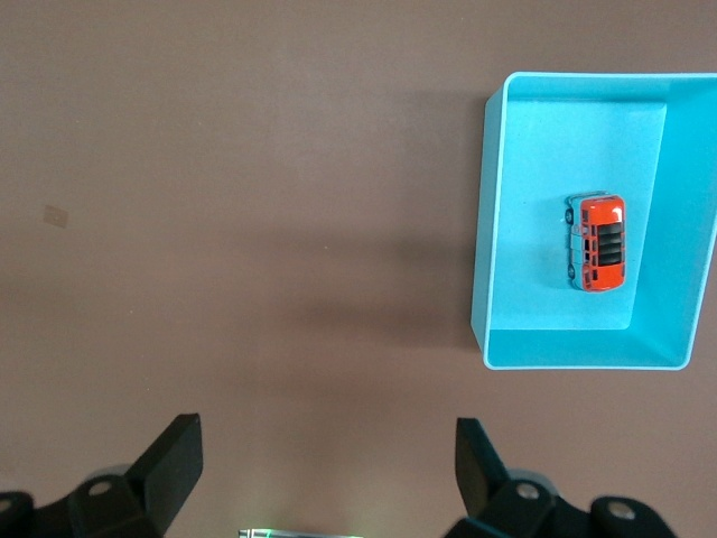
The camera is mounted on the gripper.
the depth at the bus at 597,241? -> 0.514 m, roughly.
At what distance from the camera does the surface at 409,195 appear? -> Approximately 0.556 m.
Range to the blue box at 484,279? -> About 0.499 m from the camera.
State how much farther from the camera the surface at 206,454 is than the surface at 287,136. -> by 0.107 m
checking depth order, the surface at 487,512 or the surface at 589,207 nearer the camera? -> The surface at 487,512 is in front.
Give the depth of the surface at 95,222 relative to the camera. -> Roughly 0.564 m from the viewpoint.
